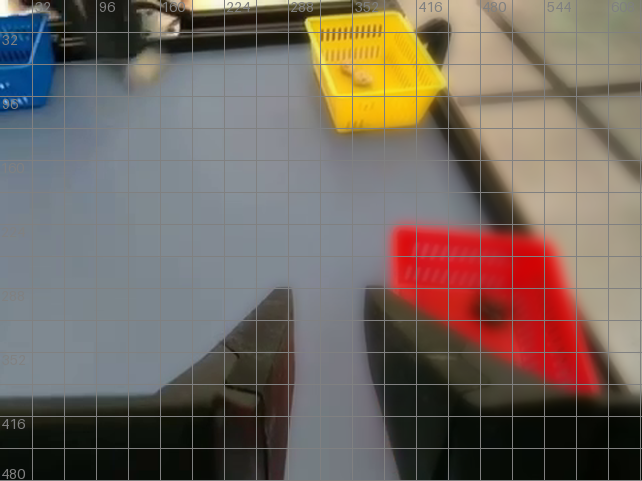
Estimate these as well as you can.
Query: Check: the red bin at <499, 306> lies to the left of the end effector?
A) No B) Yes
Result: A) No
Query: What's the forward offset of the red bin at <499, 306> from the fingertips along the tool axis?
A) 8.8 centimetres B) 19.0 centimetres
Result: B) 19.0 centimetres
